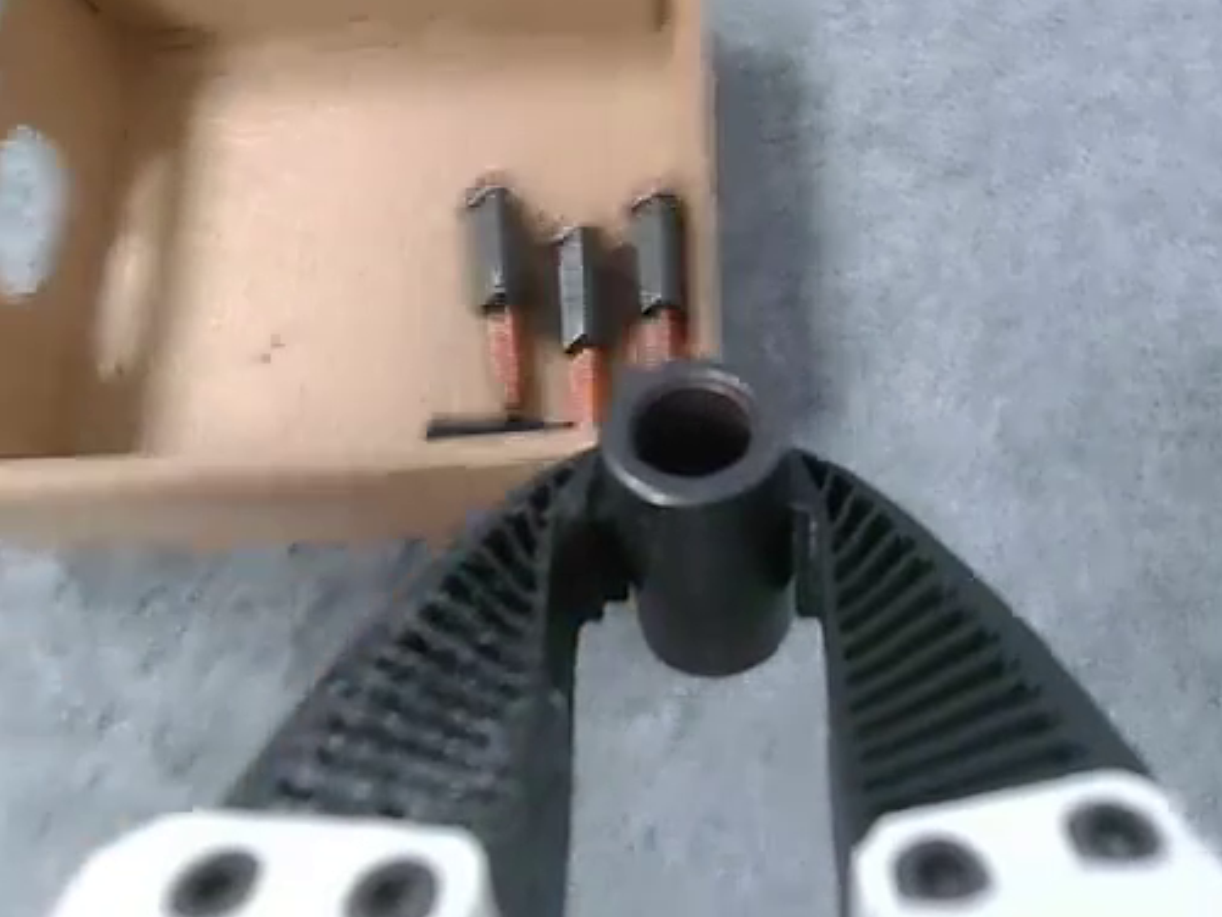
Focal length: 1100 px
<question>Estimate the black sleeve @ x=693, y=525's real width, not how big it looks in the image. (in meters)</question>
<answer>0.019m.</answer>
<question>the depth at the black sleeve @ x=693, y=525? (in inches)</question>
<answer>4.5in.</answer>
